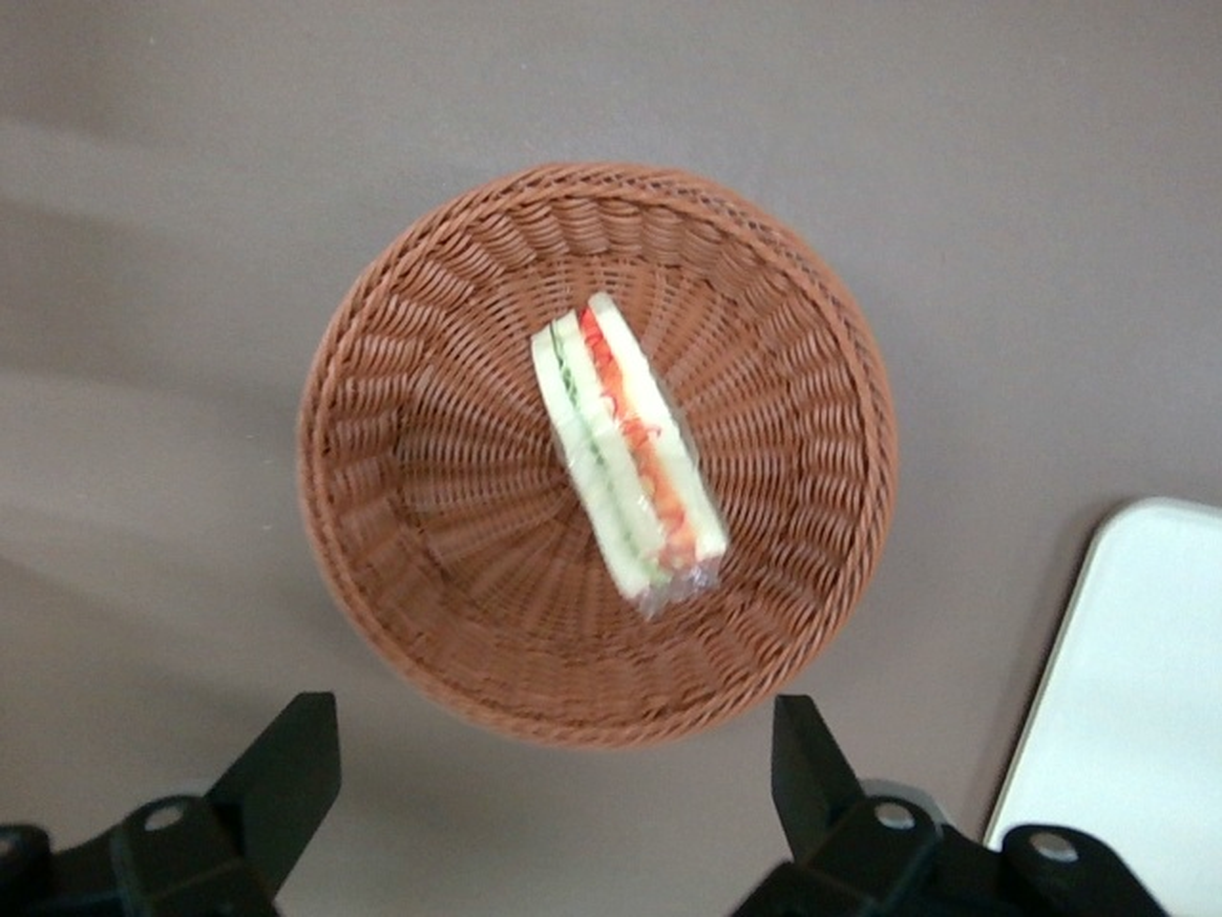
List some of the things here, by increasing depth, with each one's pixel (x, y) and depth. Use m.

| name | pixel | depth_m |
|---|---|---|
| wrapped sandwich | [661, 537] | 0.295 |
| brown wicker basket | [443, 516] | 0.408 |
| white tray | [1121, 742] | 0.458 |

